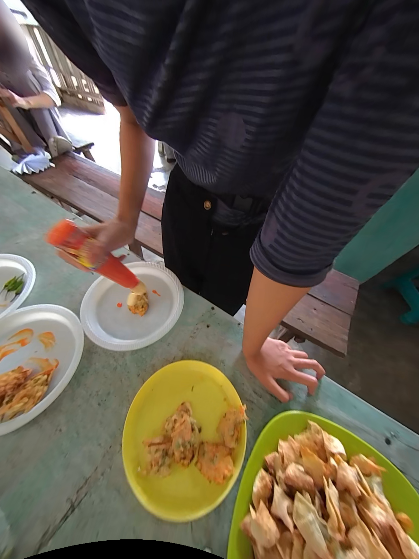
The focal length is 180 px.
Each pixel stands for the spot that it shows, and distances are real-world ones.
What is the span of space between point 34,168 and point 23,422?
1476 millimetres

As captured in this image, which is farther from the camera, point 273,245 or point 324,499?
point 324,499

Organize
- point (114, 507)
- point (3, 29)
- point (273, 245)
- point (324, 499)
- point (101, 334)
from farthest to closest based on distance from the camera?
1. point (3, 29)
2. point (101, 334)
3. point (114, 507)
4. point (324, 499)
5. point (273, 245)

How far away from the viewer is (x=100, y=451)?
275 mm

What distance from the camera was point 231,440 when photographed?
0.878ft

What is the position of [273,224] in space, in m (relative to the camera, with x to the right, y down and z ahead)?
(0.055, -0.047, 0.157)

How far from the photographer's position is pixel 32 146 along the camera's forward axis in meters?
1.291

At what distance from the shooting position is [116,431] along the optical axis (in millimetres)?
289

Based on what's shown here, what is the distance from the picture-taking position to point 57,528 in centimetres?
23.4

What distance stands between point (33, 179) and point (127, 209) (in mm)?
1252

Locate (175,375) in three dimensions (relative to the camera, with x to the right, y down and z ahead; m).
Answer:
(-0.062, 0.174, 0.333)

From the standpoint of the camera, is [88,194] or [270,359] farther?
[88,194]

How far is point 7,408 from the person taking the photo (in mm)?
282

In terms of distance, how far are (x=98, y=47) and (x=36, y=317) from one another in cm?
43.8

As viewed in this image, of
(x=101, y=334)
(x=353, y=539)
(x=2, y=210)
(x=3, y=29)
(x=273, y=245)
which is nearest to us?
(x=273, y=245)

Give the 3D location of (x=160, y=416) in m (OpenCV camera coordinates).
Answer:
(-0.079, 0.221, 0.296)

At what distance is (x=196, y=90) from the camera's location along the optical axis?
16.2 centimetres

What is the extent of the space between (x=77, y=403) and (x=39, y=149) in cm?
187.6

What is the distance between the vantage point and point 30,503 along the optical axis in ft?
0.803

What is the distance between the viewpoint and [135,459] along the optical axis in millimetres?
261

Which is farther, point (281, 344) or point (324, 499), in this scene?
point (281, 344)

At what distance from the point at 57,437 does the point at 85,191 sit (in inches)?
47.23

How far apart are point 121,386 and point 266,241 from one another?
34.4cm
